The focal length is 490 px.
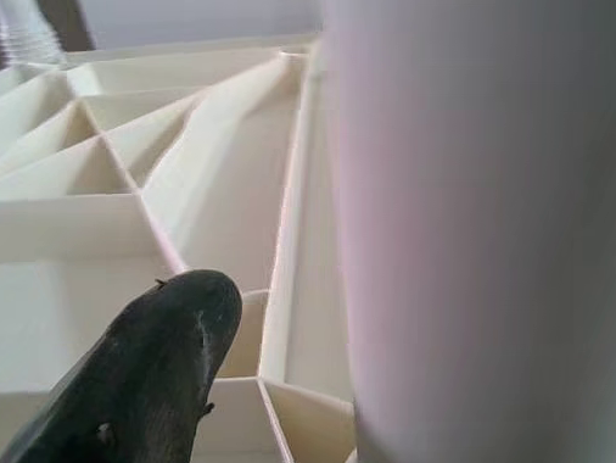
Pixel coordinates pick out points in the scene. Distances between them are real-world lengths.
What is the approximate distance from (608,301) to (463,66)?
1.12 inches

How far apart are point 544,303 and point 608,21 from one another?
2.6 centimetres

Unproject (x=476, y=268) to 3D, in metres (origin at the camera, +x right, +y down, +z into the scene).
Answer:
(0.017, 0.004, 0.048)

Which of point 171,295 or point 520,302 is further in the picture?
point 171,295

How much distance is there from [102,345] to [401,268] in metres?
0.044

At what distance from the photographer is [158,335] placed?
0.072 m

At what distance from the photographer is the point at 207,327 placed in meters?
0.081

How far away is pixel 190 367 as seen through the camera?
0.074 m

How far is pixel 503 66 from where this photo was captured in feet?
0.126

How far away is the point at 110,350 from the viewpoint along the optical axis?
0.068m

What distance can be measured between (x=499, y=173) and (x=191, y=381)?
0.054 meters

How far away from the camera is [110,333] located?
7.3 centimetres

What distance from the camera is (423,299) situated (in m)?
0.053

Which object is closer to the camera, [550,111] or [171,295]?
[550,111]

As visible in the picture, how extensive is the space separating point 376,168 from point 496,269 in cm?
1.5

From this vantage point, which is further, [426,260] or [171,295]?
[171,295]

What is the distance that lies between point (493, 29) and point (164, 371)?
0.189 ft

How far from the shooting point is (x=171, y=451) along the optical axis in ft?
0.220

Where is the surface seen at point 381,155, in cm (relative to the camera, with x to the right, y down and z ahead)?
(0.7, -0.8, 4.9)

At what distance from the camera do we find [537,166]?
1.63 inches

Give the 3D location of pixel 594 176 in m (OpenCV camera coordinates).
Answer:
(0.025, -0.005, 0.041)
